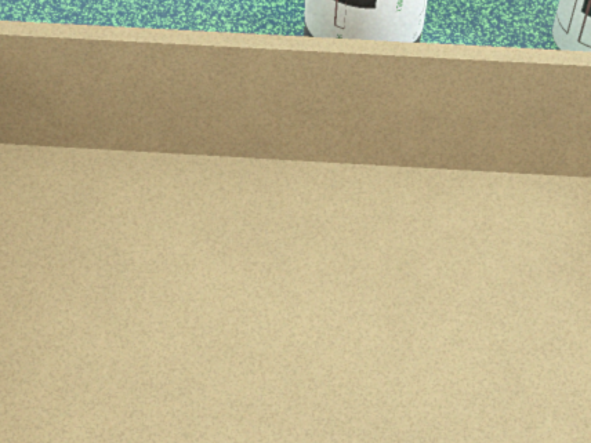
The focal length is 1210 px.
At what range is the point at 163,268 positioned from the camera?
551mm

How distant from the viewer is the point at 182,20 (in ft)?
2.197

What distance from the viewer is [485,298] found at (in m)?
0.547

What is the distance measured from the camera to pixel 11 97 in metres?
0.574

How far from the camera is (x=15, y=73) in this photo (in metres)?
0.562

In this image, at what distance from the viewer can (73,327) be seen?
528mm

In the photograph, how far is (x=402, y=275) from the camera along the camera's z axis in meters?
0.554
